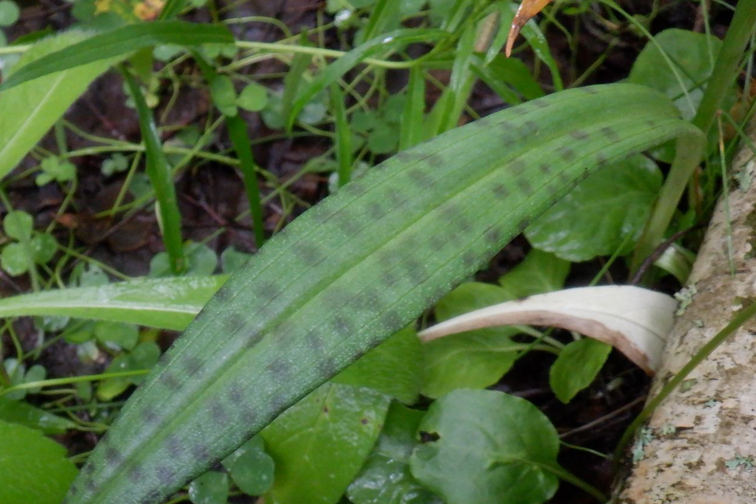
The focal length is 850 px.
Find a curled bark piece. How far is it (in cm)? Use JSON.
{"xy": [584, 317], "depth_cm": 18.7}
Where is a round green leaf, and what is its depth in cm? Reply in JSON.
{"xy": [487, 451], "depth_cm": 18.5}
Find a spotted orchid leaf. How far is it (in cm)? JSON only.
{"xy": [354, 284], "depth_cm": 14.2}
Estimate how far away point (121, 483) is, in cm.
14.4
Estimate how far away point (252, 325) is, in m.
0.141
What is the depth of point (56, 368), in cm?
24.7
